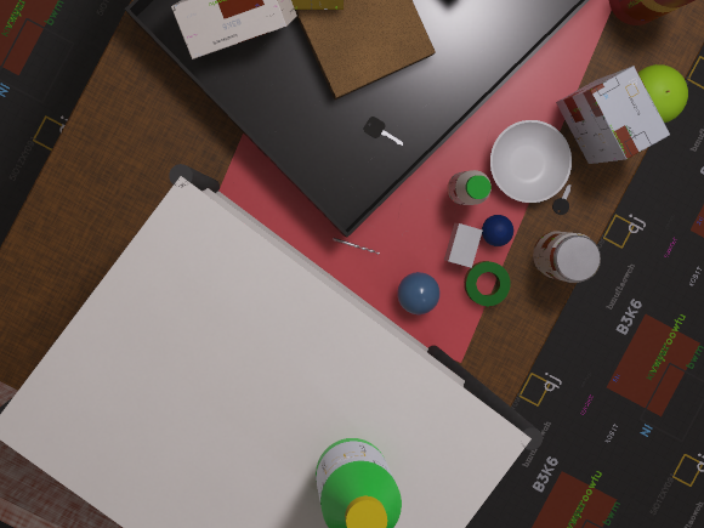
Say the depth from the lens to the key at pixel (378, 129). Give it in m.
The camera sees the key at pixel (378, 129) at a depth of 1.62 m.
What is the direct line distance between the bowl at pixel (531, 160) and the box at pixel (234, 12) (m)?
The vector from the bowl at pixel (531, 160) to the box at pixel (234, 12) has a length of 0.45 m.
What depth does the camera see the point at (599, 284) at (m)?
Measured from the camera, the point at (599, 284) is 2.30 m away.
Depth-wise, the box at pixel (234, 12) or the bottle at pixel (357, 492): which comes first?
The box at pixel (234, 12) and the bottle at pixel (357, 492) differ in depth, and the closer of them is the bottle.
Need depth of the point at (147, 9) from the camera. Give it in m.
Measured from the camera, the point at (147, 9) is 1.60 m away.
